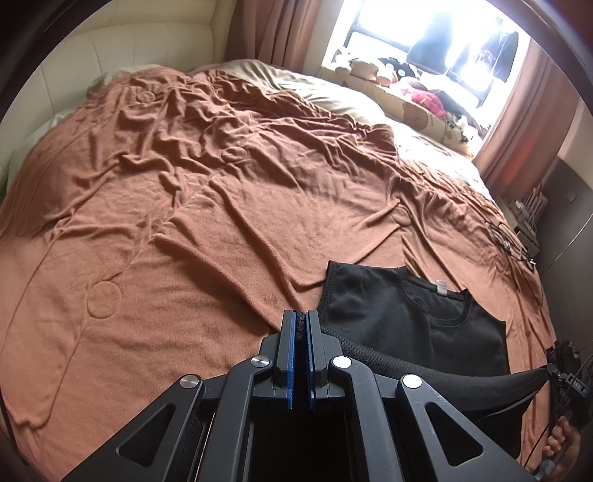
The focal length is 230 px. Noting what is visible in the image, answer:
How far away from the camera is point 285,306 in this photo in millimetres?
261

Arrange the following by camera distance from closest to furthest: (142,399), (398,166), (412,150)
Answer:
1. (142,399)
2. (398,166)
3. (412,150)

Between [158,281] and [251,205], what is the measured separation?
0.637 ft

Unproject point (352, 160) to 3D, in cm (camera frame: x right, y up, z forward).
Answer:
(13.6, 23.7, 51.9)

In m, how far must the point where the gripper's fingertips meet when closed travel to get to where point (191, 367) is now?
0.140

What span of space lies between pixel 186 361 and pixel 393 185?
0.541 meters

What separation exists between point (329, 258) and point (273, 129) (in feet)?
1.350

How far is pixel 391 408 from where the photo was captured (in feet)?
0.198

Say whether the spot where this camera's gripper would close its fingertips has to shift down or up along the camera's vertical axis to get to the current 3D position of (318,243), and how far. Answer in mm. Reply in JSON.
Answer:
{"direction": "up", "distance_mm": 53}

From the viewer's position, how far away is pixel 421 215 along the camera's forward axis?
1.525ft

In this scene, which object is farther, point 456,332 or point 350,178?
point 350,178

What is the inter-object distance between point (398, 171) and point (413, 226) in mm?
182

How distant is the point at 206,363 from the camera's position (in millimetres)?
193

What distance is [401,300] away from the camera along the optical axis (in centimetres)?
30.7

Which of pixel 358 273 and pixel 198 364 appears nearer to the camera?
pixel 198 364

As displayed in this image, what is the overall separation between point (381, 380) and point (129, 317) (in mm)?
251

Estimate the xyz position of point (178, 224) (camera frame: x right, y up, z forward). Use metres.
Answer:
(-0.174, 0.045, 0.294)

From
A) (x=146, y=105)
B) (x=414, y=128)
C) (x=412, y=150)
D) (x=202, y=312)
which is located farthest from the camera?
(x=414, y=128)

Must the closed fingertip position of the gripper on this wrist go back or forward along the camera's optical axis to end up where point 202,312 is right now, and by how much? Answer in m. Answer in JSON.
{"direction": "forward", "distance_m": 0.096}

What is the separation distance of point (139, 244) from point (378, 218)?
0.421 m

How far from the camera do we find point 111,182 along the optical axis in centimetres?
30.4

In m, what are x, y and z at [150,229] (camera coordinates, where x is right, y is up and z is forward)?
(-0.212, 0.038, 0.276)

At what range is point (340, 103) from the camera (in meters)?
0.713

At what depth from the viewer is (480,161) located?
1059mm

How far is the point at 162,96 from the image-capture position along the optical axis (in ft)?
1.229

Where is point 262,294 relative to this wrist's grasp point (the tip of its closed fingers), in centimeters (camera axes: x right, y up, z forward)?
(-4.1, -1.1, 13.2)

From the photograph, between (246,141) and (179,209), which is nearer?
(179,209)
